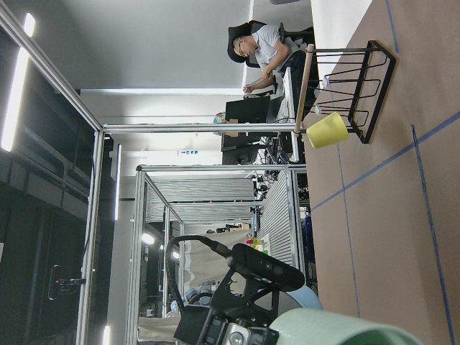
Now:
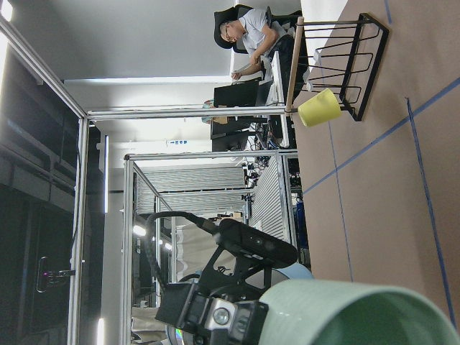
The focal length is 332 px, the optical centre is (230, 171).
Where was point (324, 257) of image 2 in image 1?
[330, 275]
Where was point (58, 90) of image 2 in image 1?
[74, 102]
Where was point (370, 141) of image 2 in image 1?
[377, 164]
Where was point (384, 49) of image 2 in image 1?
[391, 76]
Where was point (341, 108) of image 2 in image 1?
[349, 130]
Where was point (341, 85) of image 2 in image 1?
[349, 108]
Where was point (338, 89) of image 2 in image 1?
[347, 112]
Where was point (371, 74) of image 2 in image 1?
[378, 99]
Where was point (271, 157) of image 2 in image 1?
[280, 172]
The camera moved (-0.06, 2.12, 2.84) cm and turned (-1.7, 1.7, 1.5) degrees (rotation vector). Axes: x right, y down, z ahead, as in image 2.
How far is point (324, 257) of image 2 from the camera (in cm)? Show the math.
Same point in image 1: (330, 275)
Lens distortion: small
Without the rotation = (330, 275) rotated by (1.7, -1.7, -1.5) degrees = (321, 261)
Parallax in y = 261 - 257 = 4 px, too small to triangulate
Estimated depth: about 118.6 cm
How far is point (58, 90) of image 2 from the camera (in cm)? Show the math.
Same point in image 1: (74, 102)
Lens distortion: small
Without the rotation = (74, 102) rotated by (1.7, -1.7, -1.5) degrees = (59, 95)
Parallax in y = 95 - 90 = 5 px, too small to triangulate
Estimated depth: about 119.4 cm
